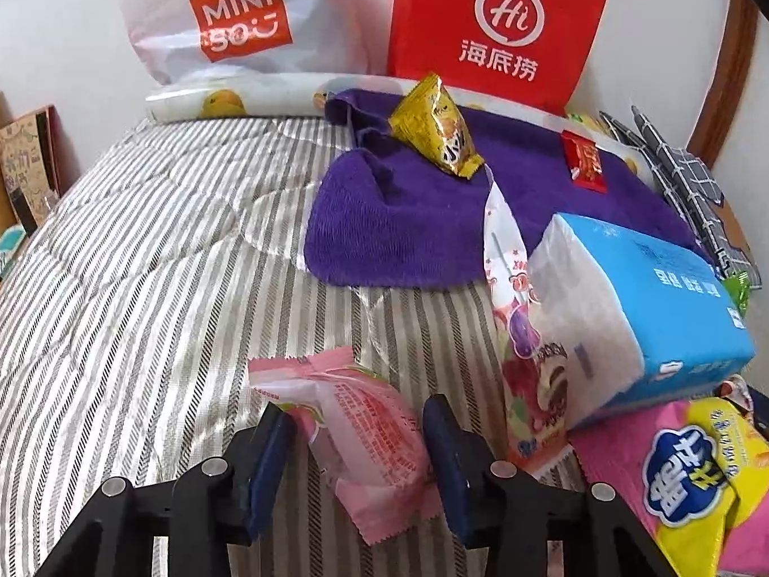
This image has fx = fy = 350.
the pink plastic snack packet at pixel <363, 435> vs the red packet at pixel <583, 156> nearer: The pink plastic snack packet.
required jaw opening for the pink plastic snack packet at pixel <363, 435>: 3.3 cm.
the striped bed cover distance from lens: 12.6 cm.
